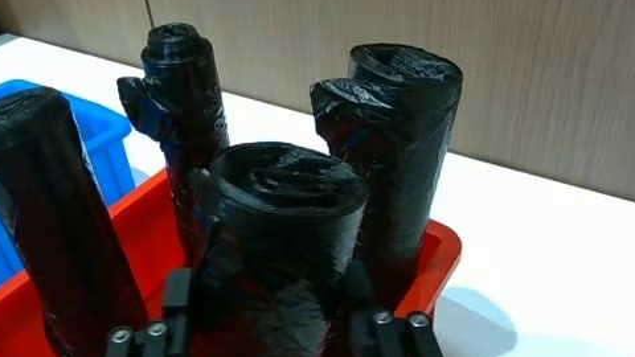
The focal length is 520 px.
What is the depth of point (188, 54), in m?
0.261
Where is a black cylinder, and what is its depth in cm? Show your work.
Location: (23, 146)
Endpoints: (22, 259), (109, 221)
Span in the image = sqrt((109 - 22)^2 + (259 - 221)^2) = 95 px
Physical span ≈ 4.0 cm
Depth = focal length * physical span / span in the image = 520 * 4.0 / 95 = 21.9 cm
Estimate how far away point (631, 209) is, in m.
0.347
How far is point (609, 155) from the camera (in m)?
0.352
